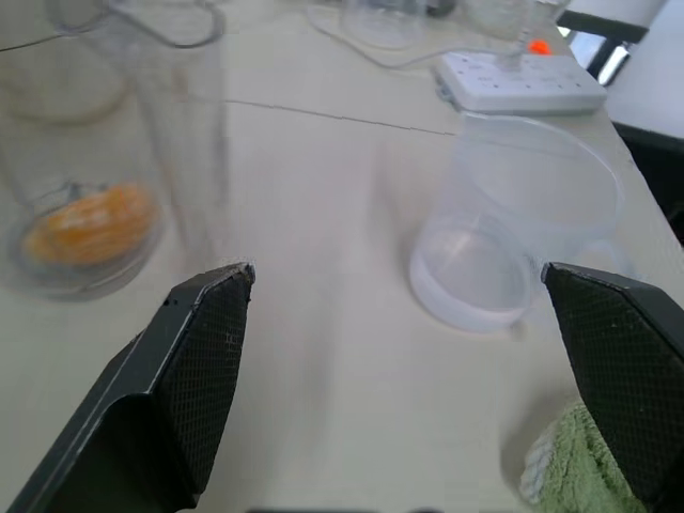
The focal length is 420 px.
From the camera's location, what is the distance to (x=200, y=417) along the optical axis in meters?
0.068

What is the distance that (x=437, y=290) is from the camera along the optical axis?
0.917 feet

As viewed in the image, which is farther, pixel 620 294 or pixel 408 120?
pixel 408 120

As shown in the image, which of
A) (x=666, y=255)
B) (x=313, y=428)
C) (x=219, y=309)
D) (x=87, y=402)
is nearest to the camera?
(x=87, y=402)

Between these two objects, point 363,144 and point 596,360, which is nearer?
point 596,360

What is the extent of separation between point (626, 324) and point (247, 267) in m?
0.076

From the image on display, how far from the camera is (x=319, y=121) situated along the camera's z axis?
1.253 ft

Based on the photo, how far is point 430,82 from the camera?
1.506 ft

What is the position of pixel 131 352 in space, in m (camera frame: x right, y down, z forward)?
(-0.031, 0.014, 0.062)

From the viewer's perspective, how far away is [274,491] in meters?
0.197

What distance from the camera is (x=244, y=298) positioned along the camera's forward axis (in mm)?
95

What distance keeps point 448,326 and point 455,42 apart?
0.414 meters

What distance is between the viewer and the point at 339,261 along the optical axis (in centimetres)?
28.6

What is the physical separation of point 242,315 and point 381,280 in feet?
0.643

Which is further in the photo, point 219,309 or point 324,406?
point 324,406

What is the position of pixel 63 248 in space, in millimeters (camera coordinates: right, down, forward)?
(-152, -4, 231)

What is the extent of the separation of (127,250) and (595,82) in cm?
52.1

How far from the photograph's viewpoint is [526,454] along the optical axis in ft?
0.699

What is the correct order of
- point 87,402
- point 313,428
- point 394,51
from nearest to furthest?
point 87,402, point 313,428, point 394,51

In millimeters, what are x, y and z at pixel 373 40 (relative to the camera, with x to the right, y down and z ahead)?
(42, -253, 492)

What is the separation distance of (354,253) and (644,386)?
9.07 inches

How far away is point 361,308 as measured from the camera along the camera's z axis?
0.265 m

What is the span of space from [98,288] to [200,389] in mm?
208
